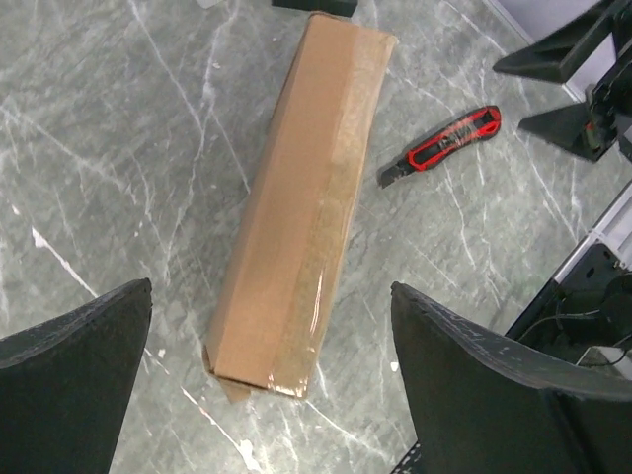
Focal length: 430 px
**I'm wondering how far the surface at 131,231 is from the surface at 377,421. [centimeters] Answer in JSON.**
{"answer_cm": 32.3}

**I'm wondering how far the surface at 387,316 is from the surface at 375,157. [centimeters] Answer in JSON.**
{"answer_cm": 18.2}

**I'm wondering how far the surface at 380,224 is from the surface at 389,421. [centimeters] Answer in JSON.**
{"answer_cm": 21.2}

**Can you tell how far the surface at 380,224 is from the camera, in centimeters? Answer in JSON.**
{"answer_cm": 48.9}

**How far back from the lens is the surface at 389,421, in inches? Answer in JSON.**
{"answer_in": 17.9}

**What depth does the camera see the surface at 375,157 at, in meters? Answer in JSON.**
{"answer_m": 0.502}

